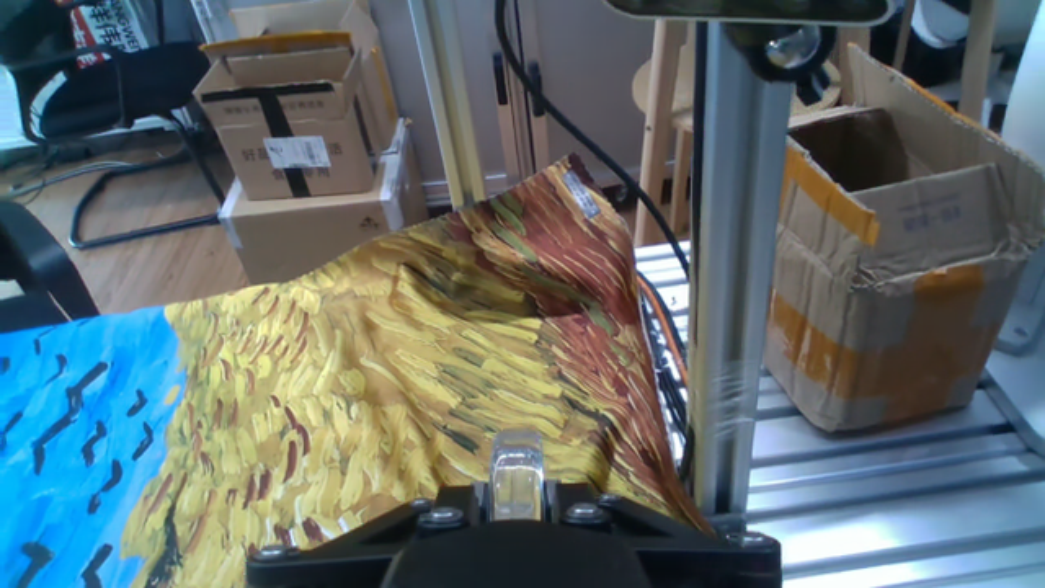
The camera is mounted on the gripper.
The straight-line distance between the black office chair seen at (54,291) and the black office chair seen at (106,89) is 1.181 meters.
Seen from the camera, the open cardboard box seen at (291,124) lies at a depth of 1.620 meters.
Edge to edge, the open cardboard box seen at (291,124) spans 0.308 meters.
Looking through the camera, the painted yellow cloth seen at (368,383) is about 0.596 meters away.
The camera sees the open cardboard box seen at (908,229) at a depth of 0.439 meters.
